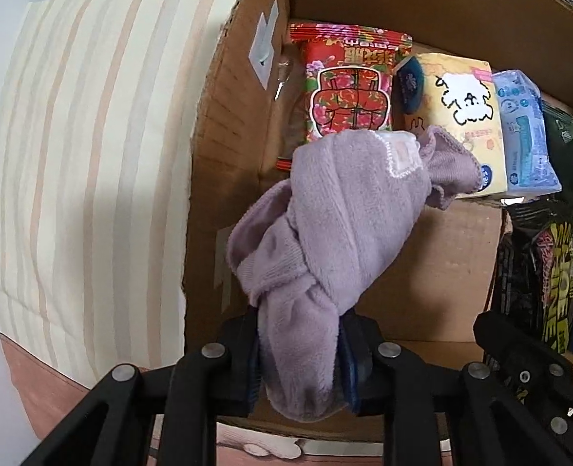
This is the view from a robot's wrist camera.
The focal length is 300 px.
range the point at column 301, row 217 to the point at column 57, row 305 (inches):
11.7
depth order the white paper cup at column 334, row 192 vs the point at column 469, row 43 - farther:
can't see any white paper cup
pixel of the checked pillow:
not in this picture
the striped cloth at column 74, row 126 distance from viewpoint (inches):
8.2
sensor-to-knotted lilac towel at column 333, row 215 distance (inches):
3.3
